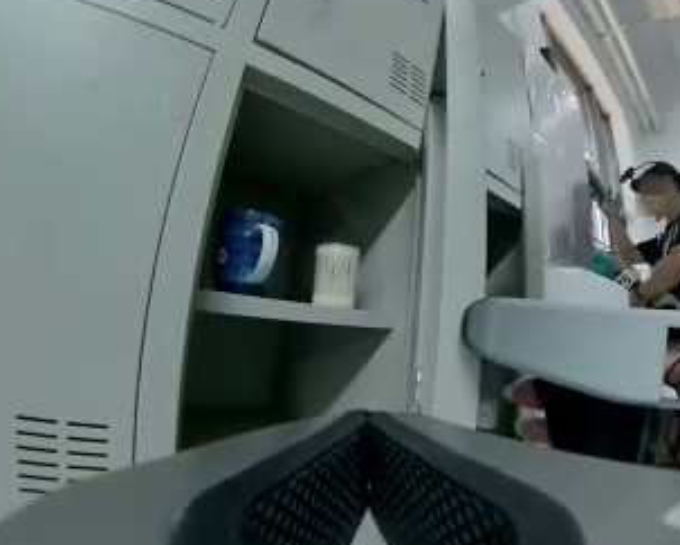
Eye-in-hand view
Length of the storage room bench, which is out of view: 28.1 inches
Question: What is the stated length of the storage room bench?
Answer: 28.1 inches

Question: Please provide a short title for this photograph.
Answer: Open Compartment in Grey Lockers

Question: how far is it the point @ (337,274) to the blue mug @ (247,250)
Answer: 115 millimeters.

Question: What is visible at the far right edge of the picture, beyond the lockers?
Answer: A person in dark clothing is visible there.

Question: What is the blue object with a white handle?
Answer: A mug

